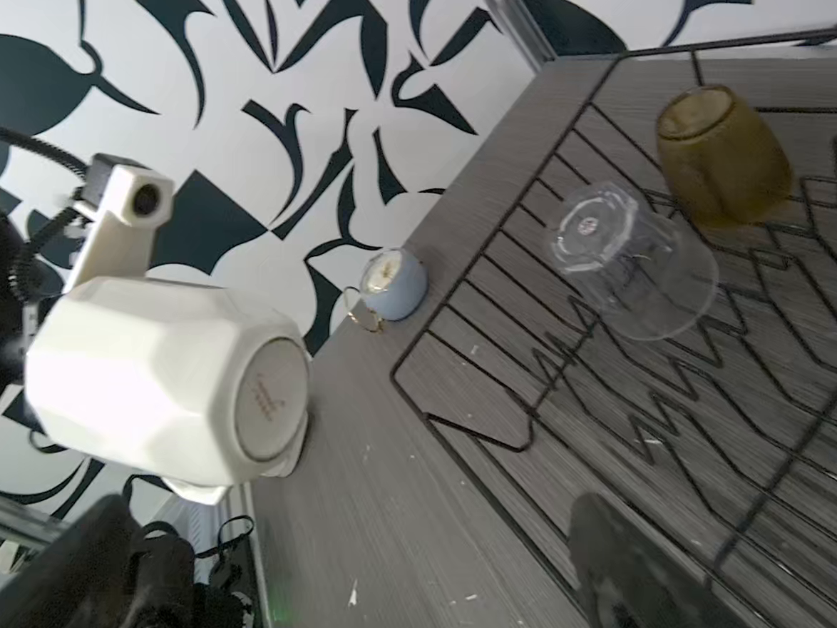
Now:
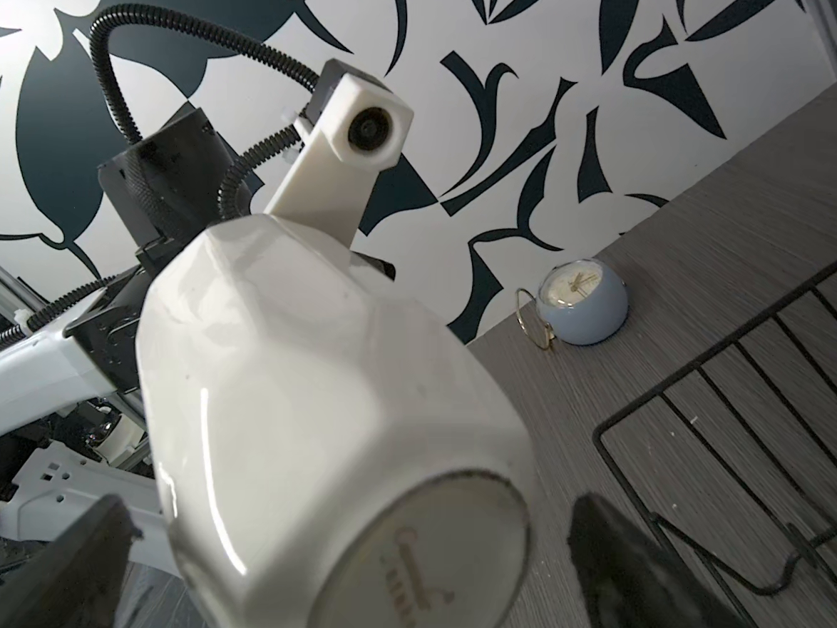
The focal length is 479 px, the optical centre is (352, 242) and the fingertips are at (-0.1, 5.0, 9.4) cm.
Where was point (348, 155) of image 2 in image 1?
[134, 221]
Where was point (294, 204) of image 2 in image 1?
[96, 264]
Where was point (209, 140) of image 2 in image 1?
[4, 228]
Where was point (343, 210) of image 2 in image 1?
[134, 261]
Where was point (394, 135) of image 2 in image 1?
[163, 200]
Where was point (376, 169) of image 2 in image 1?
[154, 226]
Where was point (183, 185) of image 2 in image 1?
out of view
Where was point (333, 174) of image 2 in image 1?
[123, 237]
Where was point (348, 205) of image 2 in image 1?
[138, 256]
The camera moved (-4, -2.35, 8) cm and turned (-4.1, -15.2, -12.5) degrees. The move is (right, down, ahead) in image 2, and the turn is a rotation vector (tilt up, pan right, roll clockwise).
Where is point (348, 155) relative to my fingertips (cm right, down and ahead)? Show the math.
Match in image 1: (134, 221)
Lens distortion: small
Without the rotation = (134, 221) rotated by (4.1, 15.2, 12.5) degrees = (284, 159)
Parallax in x = 284 - 348 = -64 px
Pixels from centre = 284 - 352 = -68 px
Depth = (focal length * move right - pixels from centre * move ahead) / parallax = (479 * (-4) - (-68) * 8) / (-64) = (-1916 - (-544)) / (-64) = -1372 / (-64) = 21.4 cm
Right of the camera ≈ -0.2 cm
Down from the camera ≈ -3.7 cm
Offset = (right, down, depth) - fingertips = (-0.2, -3.7, 21.4) - (-0.1, 5.0, 9.4) = (-0.1, -8.7, 12.0) cm
Between the fingers? no
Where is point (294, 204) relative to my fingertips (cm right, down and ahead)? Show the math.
Match in image 1: (96, 264)
Lens distortion: small
Without the rotation = (96, 264) rotated by (4.1, 15.2, 12.5) degrees = (245, 192)
Parallax in x = 245 - 294 = -49 px
Pixels from centre = 245 - 352 = -107 px
Depth = (focal length * move right - pixels from centre * move ahead) / parallax = (479 * (-4) - (-107) * 8) / (-49) = (-1916 - (-856)) / (-49) = -1060 / (-49) = 21.6 cm
Right of the camera = (x - centre x) * depth / focal length = (294 - 352) * 21.6 / 479 = -2.6 cm
Down from the camera = (y - centre y) * depth / focal length = (204 - 242) * 21.6 / 479 = -1.7 cm
Offset = (right, down, depth) - fingertips = (-2.6, -1.7, 21.6) - (-0.1, 5.0, 9.4) = (-2.5, -6.7, 12.2) cm
Between the fingers? no
